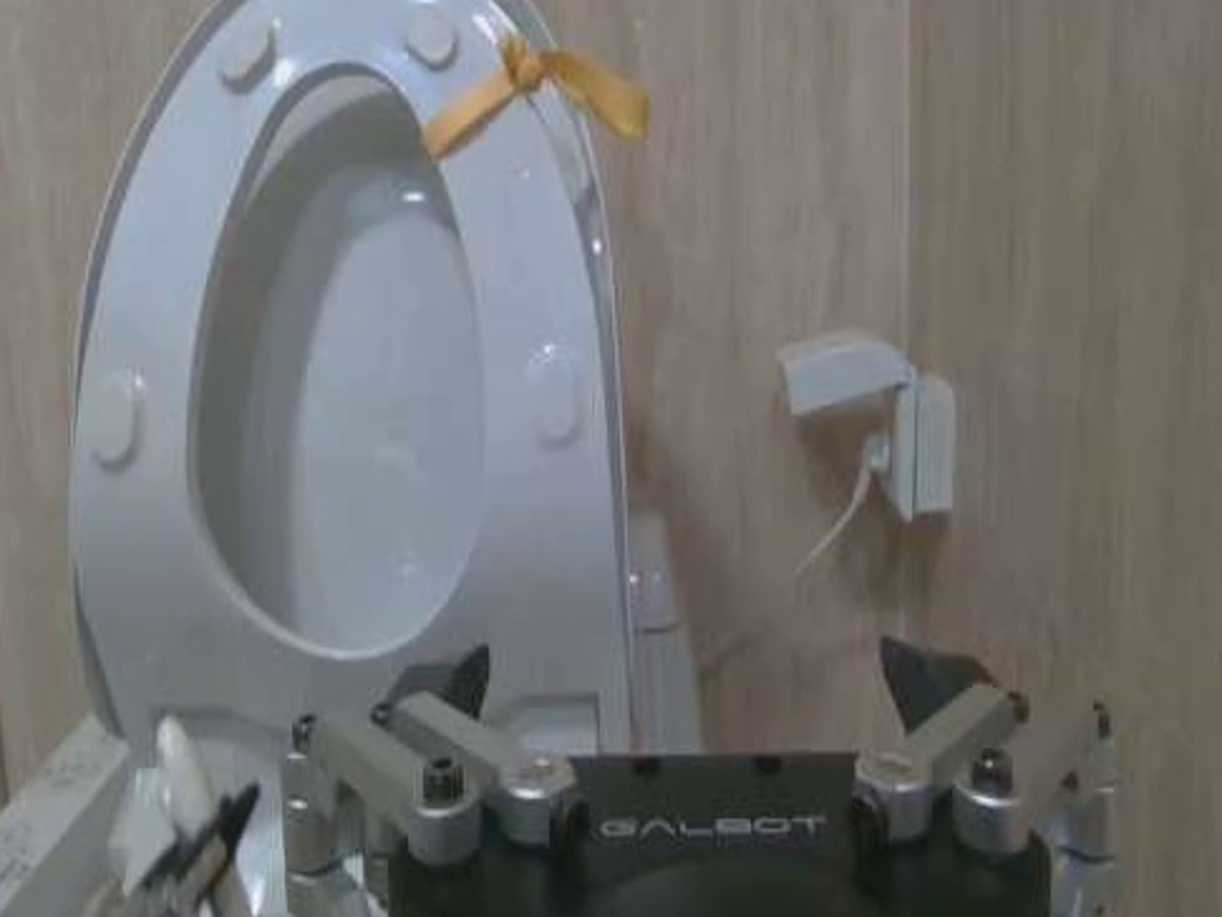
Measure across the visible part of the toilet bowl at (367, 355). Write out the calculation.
True span ~ 36.0 cm
Opposite edges: (75, 401), (613, 317)
Apparent span = sqrt((613 - 75)**2 + (401 - 317)**2) = 545 px
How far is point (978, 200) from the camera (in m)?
0.689
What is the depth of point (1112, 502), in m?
0.496
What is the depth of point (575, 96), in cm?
55.6
